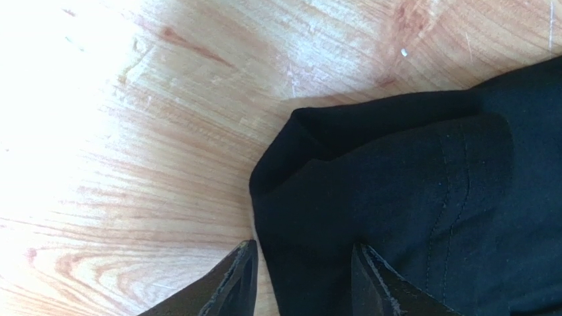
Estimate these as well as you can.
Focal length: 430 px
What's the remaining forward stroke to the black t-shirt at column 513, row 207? 28 millimetres along the approach axis.
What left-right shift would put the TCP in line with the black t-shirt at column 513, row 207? Something like 84 millimetres to the right.
